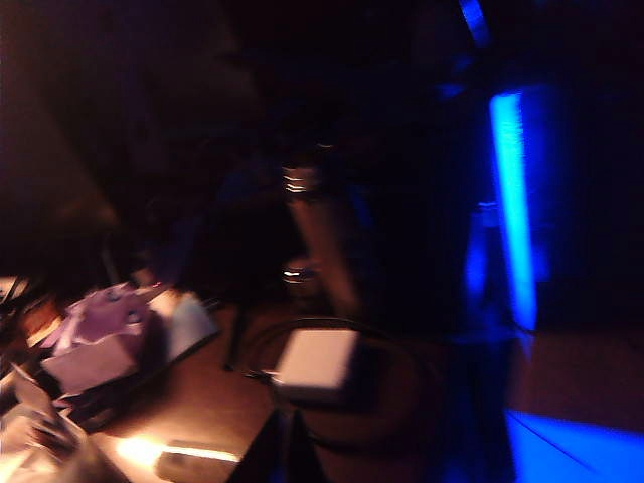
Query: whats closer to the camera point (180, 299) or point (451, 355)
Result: Point (451, 355)
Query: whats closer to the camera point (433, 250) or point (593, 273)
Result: Point (593, 273)
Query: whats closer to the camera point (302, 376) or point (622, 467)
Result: Point (622, 467)
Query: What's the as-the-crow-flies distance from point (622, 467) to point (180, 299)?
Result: 58.4 cm
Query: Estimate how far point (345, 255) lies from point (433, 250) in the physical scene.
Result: 17.9 cm
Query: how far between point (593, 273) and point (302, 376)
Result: 32.2 cm
